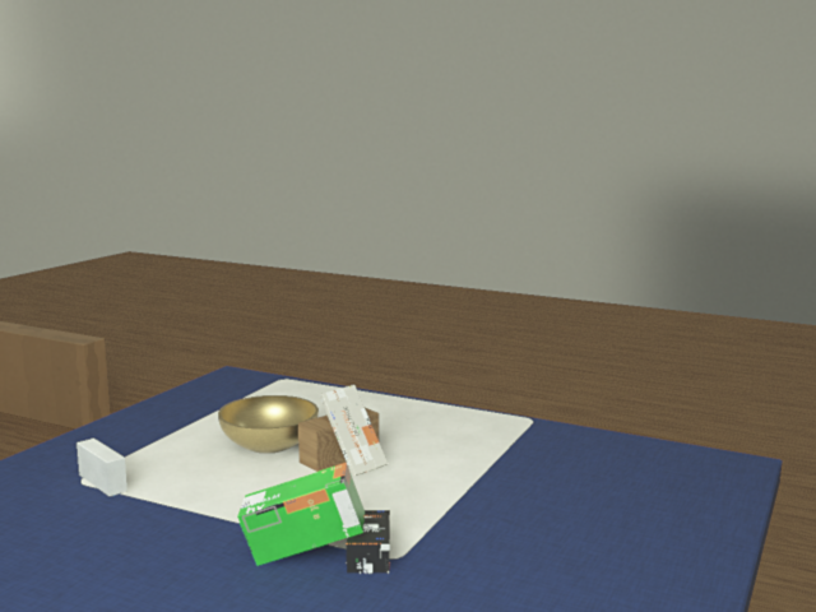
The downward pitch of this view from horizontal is 13°.
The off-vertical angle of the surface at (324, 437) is 0°.
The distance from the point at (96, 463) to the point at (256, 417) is 0.213 m.
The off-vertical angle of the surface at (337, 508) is 0°.
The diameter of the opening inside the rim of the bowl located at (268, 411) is 0.107 m.
